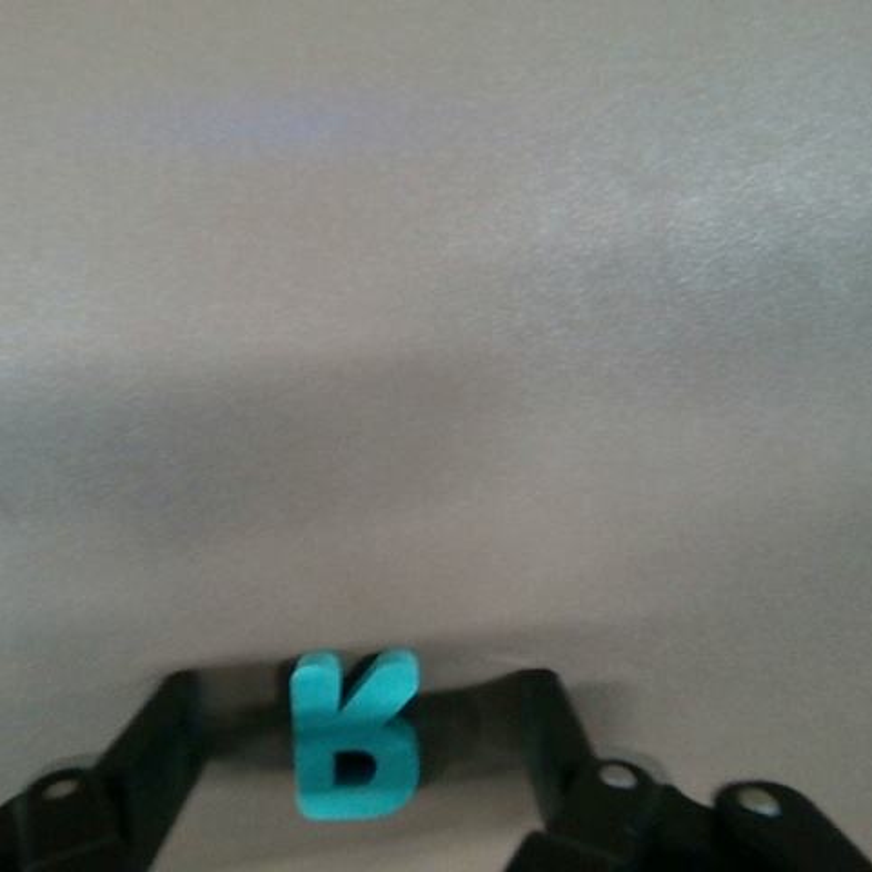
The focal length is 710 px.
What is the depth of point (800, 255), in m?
0.138
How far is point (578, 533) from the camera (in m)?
0.146
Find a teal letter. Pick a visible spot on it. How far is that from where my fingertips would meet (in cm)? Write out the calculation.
Where the fingertips would meet: at (362, 694), depth ≈ 16.4 cm
Teal letter: at (358, 758), depth ≈ 15.0 cm
Forward = object depth − fingertip depth = 15.0 − 16.4 = -1.4 cm
Right of the fingertips ≈ 0.0 cm
Down from the fingertips ≈ 0.9 cm
Straight-line distance = √(forward² + right² + down²) = √((-1.4)² + 0.0² + 0.9²) = 1.7 cm
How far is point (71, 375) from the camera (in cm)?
14.2
